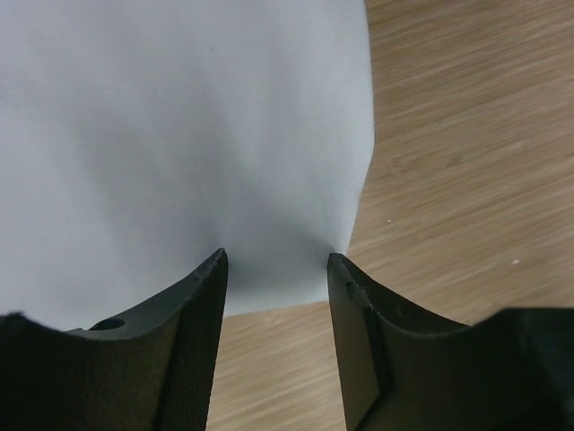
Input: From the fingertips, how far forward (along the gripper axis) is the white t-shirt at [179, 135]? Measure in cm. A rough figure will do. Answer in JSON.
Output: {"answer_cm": 5}
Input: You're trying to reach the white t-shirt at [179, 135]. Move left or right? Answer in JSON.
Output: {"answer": "left"}
